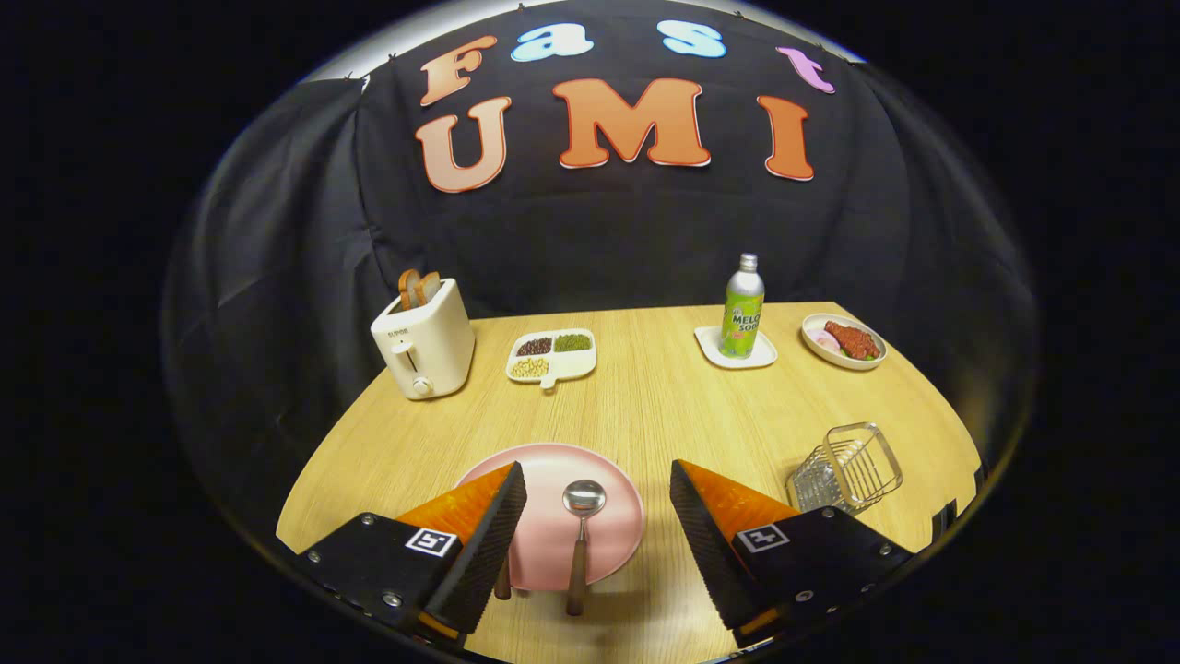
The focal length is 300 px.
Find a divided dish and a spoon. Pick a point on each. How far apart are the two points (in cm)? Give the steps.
Divided dish: at (550, 356), depth ≈ 53.0 cm
Spoon: at (581, 539), depth ≈ 22.9 cm
Offset in the image plane ≈ 20.0 cm
Depth offset = 53.0 − 22.9 = 30.1 cm
Distance = √(offset in the image plane² + depth offset²) = √(20.0² + 30.1²) = 36.1 cm
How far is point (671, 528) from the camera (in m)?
0.24
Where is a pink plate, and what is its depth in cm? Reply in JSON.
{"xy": [620, 543], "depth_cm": 22.4}
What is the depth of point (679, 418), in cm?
38.6
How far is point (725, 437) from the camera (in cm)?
34.3
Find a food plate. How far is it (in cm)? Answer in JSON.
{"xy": [844, 342], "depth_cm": 43.7}
